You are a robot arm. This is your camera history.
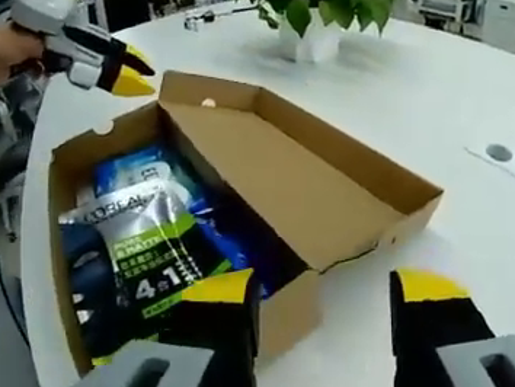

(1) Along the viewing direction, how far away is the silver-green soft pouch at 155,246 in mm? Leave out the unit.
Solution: 225
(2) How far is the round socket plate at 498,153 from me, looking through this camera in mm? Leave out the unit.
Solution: 320
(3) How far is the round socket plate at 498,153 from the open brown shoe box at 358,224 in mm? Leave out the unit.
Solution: 269
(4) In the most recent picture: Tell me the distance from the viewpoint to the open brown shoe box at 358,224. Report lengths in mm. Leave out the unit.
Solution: 232
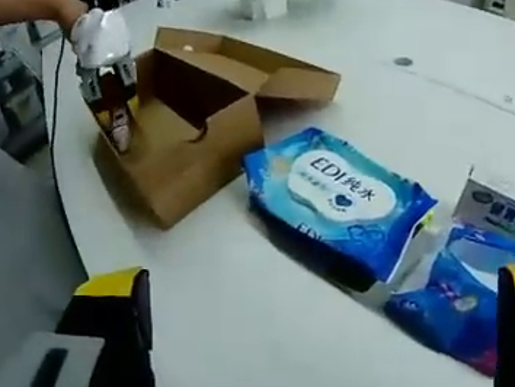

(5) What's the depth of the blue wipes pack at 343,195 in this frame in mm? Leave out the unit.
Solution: 268
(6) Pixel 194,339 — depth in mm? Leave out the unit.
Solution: 249
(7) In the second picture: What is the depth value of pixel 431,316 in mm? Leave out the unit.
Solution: 188
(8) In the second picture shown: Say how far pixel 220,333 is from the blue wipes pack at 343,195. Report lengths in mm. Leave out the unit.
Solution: 167
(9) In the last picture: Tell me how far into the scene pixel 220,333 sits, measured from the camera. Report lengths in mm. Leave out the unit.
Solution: 249
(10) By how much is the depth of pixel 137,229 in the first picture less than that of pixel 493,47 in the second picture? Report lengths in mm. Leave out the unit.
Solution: 244
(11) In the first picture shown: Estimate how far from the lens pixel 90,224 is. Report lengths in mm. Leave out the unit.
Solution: 241
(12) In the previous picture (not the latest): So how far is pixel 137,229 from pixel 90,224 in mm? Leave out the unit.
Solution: 48
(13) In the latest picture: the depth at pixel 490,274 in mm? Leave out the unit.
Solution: 169
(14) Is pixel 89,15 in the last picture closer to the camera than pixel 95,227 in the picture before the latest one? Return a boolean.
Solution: false
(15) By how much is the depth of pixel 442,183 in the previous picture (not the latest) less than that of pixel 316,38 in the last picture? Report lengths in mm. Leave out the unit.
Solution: 298
